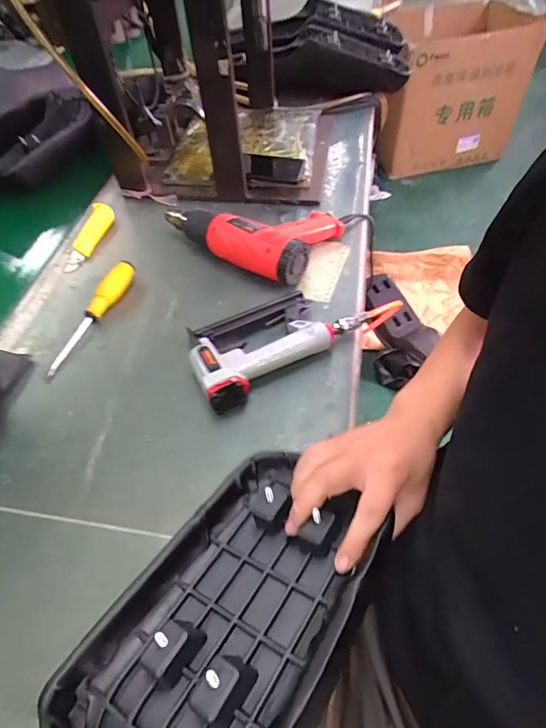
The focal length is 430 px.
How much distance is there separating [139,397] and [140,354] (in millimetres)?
82

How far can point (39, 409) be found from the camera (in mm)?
558

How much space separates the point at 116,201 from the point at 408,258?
120.2cm

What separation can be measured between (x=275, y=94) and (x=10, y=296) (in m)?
0.770

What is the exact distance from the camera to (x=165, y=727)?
11.21 inches

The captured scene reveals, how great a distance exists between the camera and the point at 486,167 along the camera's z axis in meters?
2.075

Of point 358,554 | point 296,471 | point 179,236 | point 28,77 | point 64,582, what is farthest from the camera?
point 28,77

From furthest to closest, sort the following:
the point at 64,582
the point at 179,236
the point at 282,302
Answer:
the point at 179,236
the point at 282,302
the point at 64,582

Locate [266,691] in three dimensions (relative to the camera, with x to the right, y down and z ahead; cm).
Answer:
(-0.5, 22.3, 29.1)

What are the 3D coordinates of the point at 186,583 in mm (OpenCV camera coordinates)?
(-73, 186, 363)

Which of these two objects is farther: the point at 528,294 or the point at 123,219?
the point at 123,219

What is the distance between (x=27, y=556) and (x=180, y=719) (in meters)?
0.261

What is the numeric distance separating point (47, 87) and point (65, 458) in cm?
85.8

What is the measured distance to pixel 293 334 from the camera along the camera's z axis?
1.871ft

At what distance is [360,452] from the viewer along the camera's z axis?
380mm

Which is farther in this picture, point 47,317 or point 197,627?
point 47,317

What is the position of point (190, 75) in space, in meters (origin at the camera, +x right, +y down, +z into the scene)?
(-0.182, -0.632, 0.937)

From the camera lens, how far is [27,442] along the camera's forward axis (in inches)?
20.94

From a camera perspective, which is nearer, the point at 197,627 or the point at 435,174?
the point at 197,627

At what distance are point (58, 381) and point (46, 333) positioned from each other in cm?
11.6

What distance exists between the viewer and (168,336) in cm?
64.0

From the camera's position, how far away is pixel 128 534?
0.458 m

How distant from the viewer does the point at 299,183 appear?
0.819 metres
